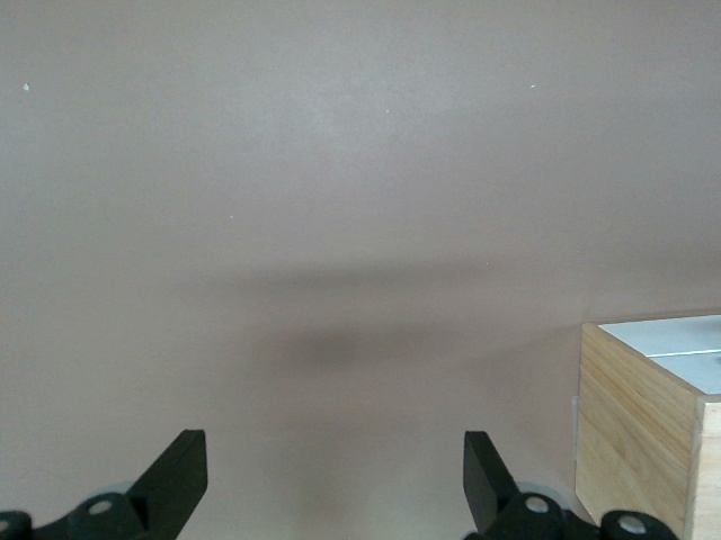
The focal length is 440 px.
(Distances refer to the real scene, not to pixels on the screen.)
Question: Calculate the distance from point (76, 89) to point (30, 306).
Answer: 26.8 centimetres

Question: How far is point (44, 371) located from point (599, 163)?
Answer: 73.5 centimetres

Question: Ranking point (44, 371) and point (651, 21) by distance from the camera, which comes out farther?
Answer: Point (44, 371)

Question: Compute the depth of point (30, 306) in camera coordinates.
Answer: 53.5 centimetres

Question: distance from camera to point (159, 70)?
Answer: 47.5 centimetres

